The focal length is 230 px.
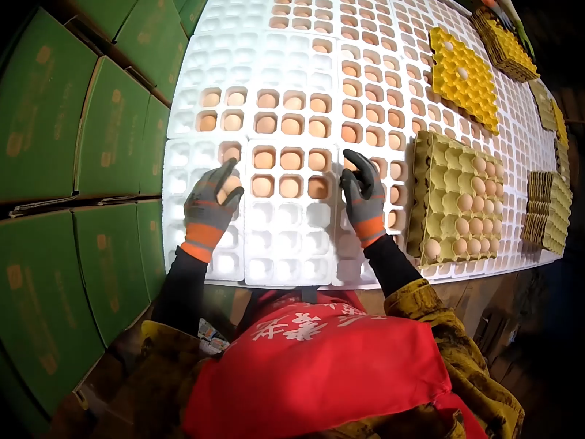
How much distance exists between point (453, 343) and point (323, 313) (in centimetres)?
20.5

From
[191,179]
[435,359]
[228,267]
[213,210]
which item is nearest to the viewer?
[435,359]

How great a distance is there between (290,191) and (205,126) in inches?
9.43

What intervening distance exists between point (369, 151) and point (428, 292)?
306 mm

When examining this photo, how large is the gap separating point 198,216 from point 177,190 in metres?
0.16

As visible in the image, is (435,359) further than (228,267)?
No

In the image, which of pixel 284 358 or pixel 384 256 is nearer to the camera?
pixel 284 358

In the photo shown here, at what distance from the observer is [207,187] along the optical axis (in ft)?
1.09

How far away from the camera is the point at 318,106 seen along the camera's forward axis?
45.6 cm

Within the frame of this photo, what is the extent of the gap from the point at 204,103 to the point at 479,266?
0.92 metres

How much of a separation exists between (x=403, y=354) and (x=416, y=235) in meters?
0.34

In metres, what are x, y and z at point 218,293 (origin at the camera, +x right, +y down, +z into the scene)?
(-0.313, 0.307, 0.876)

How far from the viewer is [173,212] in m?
0.45

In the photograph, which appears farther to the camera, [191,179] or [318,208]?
[318,208]

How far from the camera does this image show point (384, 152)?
0.45 m

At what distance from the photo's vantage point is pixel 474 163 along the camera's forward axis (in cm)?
39.8

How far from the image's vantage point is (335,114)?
1.438 feet

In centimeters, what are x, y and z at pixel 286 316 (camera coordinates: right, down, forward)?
(-0.9, 13.3, 29.0)

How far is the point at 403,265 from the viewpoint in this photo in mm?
345

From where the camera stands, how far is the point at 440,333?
234mm

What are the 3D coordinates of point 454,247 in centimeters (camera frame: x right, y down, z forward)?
(37.4, 6.2, 42.1)

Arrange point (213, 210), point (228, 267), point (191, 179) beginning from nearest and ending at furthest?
1. point (213, 210)
2. point (191, 179)
3. point (228, 267)

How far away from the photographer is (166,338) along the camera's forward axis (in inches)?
10.10
